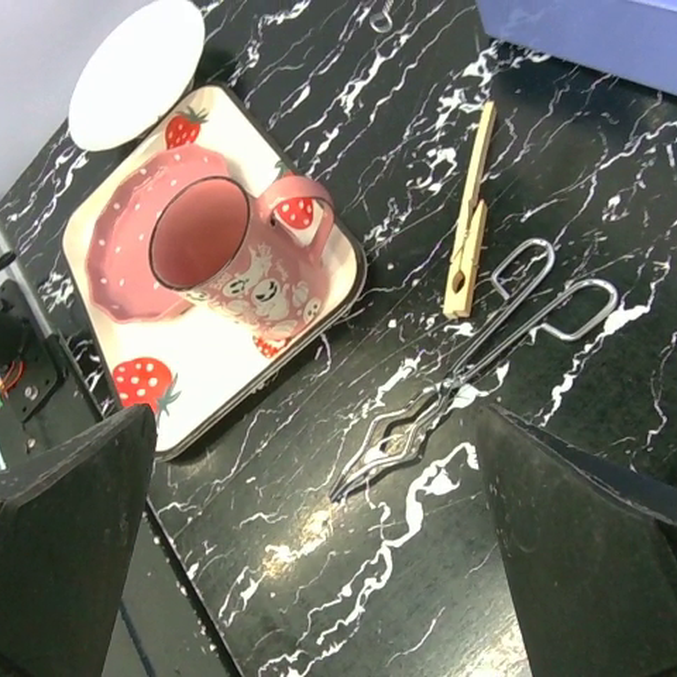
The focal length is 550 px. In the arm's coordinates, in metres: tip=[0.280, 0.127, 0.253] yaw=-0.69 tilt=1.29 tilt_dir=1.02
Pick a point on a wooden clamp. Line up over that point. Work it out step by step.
Wooden clamp: pixel (473, 212)
Spot straight below the gripper: (488, 503)
Error right in the picture ~ 0.017 m, after correcting for the viewing angle (in raw pixels, the point is left of the landing spot)
Error up in the picture ~ 0.209 m
Picture right, in the arm's axes = (cos(yaw), sin(yaw)) = (cos(-0.69), sin(-0.69)) = (0.771, -0.637)
Picture up, in the arm's axes = (-sin(yaw), cos(yaw)) = (0.637, 0.771)
Move = error right * picture right + error up * picture up = 0.017 * (0.771, -0.637) + 0.209 * (0.637, 0.771) = (0.146, 0.150) m
Target = tip + move = (0.280, 0.127) + (0.146, 0.150) = (0.426, 0.277) m
Distance to move = sqrt(0.146**2 + 0.150**2) = 0.209 m
Lined up to begin with (within 0.02 m)? 0.209 >= 0.02, so no
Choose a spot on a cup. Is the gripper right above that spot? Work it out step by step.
Cup: pixel (237, 274)
Spot straight below the gripper: (488, 503)
Error right in the picture ~ -0.123 m
Error up in the picture ~ 0.143 m
Picture right, in the arm's axes = (cos(yaw), sin(yaw)) = (cos(-0.69), sin(-0.69)) = (0.771, -0.637)
Picture up, in the arm's axes = (-sin(yaw), cos(yaw)) = (0.637, 0.771)
Move = error right * picture right + error up * picture up = -0.123 * (0.771, -0.637) + 0.143 * (0.637, 0.771) = (-0.004, 0.189) m
Target = tip + move = (0.280, 0.127) + (-0.004, 0.189) = (0.276, 0.316) m
Distance to move = sqrt((-0.004)**2 + 0.189**2) = 0.189 m
Lined up (within 0.02 m)? 0.189 >= 0.02, so no
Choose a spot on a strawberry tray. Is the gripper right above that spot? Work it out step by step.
Strawberry tray: pixel (191, 366)
Spot straight below the gripper: (488, 503)
Error right in the picture ~ -0.248 m
Error up in the picture ~ 0.135 m
Picture right, in the arm's axes = (cos(yaw), sin(yaw)) = (cos(-0.69), sin(-0.69)) = (0.771, -0.637)
Picture up, in the arm's axes = (-sin(yaw), cos(yaw)) = (0.637, 0.771)
Move = error right * picture right + error up * picture up = -0.248 * (0.771, -0.637) + 0.135 * (0.637, 0.771) = (-0.105, 0.262) m
Target = tip + move = (0.280, 0.127) + (-0.105, 0.262) = (0.175, 0.389) m
Distance to move = sqrt((-0.105)**2 + 0.262**2) = 0.282 m
Lined up (within 0.02 m)? 0.282 >= 0.02, so no
